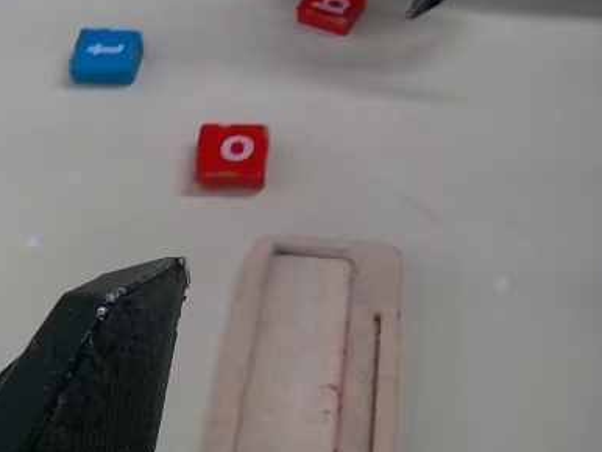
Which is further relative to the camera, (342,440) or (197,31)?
(197,31)

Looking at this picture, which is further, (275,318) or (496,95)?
(496,95)

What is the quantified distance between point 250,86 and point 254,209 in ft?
0.253

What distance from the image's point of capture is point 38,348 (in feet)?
0.232

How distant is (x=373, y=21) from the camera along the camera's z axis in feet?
1.099

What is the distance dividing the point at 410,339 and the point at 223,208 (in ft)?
0.309

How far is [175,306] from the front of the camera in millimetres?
99

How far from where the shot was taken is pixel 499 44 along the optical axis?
1.059 ft

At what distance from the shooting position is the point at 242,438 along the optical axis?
0.196 meters

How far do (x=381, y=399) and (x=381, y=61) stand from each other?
0.182 metres

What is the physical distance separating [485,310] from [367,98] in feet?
0.405

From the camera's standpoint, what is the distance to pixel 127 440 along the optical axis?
0.078m

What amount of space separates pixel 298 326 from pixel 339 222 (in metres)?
0.051

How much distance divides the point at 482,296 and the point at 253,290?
8.6 centimetres

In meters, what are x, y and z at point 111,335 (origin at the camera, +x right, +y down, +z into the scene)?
(-0.023, 0.013, 0.076)

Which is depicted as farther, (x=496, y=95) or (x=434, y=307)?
(x=496, y=95)

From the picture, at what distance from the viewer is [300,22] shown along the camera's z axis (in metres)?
0.334

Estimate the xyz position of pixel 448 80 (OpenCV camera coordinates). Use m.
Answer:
(0.074, -0.073, 0.305)

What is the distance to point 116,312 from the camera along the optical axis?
0.078 metres

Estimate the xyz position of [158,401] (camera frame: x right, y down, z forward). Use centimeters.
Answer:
(-2.0, 2.5, 9.0)

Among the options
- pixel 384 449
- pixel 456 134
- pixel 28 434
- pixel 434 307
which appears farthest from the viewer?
pixel 456 134

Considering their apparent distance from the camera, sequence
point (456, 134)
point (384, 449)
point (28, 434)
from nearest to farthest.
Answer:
point (28, 434) → point (384, 449) → point (456, 134)

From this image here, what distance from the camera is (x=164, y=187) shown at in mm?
264
